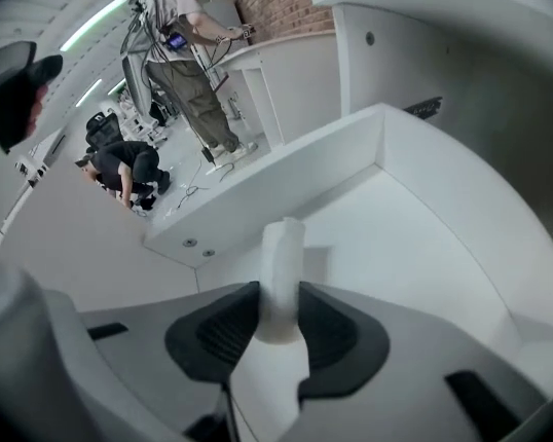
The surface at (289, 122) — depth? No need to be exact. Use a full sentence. Along the camera's viewing axis, the surface at (289, 122) is 0.68 metres out.
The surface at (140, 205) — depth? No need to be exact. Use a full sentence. Along the camera's viewing axis, the surface at (140, 205) is 1.36 metres out.
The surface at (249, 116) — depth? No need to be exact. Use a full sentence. Along the camera's viewing axis, the surface at (249, 116) is 1.31 metres out.
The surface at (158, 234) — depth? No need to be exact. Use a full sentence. Along the camera's viewing axis, the surface at (158, 234) is 0.13 metres out.
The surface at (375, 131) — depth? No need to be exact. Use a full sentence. Along the camera's viewing axis, the surface at (375, 131) is 0.14 metres out.
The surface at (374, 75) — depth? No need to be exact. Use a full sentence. Along the camera's viewing axis, the surface at (374, 75) is 0.11 metres out.
